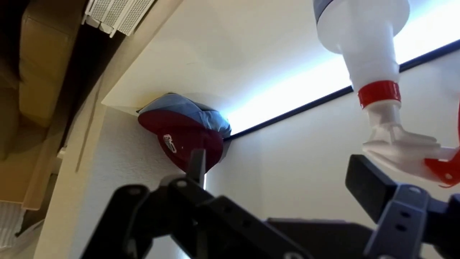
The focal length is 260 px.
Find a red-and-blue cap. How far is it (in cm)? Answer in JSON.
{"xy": [183, 132], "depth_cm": 72.8}
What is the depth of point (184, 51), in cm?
55.7
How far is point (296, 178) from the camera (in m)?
0.614
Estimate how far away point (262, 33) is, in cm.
50.9
